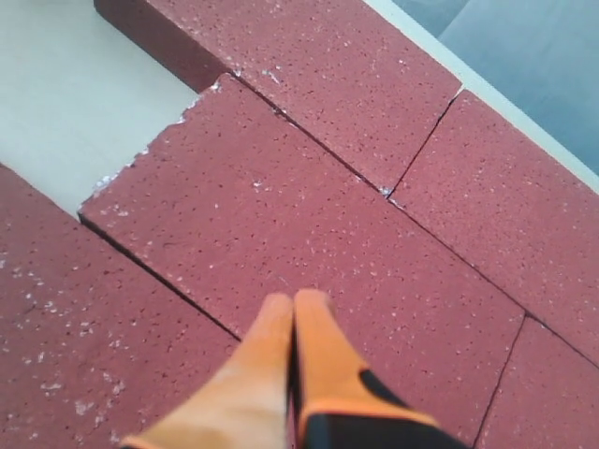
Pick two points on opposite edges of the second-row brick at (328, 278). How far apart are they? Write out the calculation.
True size ≈ 23.1 cm
Edges: (149, 144), (488, 397)
Apparent size = √((488 − 149)² + (397 − 144)²) = 423 px
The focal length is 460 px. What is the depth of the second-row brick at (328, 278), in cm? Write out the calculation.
Depth = focal length × true size ÷ apparent size = 460 × 23.1 ÷ 423 = 25.1 cm
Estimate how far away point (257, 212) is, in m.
0.253
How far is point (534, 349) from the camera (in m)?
0.276
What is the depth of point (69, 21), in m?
0.309
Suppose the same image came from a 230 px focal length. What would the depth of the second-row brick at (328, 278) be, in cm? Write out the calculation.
Depth = focal length × true size ÷ apparent size = 230 × 23.1 ÷ 423 = 12.6 cm
